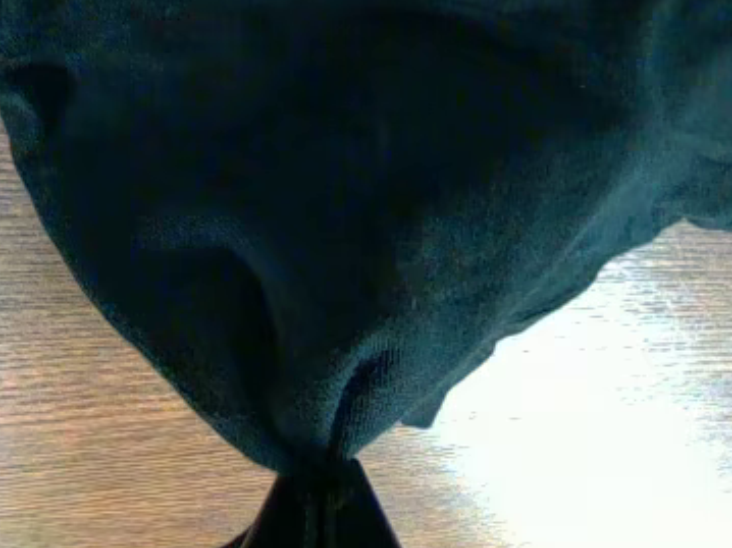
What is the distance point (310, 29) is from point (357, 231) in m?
0.042

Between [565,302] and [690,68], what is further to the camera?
[565,302]

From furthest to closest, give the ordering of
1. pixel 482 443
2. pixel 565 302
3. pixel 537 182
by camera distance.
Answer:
1. pixel 482 443
2. pixel 565 302
3. pixel 537 182

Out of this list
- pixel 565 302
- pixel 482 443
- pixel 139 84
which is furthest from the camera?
pixel 482 443

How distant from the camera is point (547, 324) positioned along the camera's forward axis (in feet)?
0.612

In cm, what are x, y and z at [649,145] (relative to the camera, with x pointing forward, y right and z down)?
(16.2, 6.8, -3.1)

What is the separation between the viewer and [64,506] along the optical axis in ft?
0.570

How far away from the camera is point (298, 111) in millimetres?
138

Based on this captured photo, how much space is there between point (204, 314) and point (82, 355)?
41 mm

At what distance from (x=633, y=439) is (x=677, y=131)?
0.108 metres

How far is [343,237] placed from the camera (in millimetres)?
138

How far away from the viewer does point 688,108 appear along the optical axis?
16.1 centimetres

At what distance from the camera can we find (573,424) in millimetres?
212

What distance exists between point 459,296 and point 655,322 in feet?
0.263

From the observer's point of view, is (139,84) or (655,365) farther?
(655,365)

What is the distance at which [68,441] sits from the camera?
6.44 inches

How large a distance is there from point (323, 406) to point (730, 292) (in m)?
0.148

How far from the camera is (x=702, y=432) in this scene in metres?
0.232

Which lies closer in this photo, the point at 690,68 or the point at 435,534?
the point at 690,68

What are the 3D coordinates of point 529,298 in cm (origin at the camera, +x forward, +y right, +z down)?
(17.6, 4.2, 0.6)

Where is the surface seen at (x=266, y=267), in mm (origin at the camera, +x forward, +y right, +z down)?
(134, -21, -1)

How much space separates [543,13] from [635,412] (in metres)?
0.133

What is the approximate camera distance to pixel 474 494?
0.711 ft
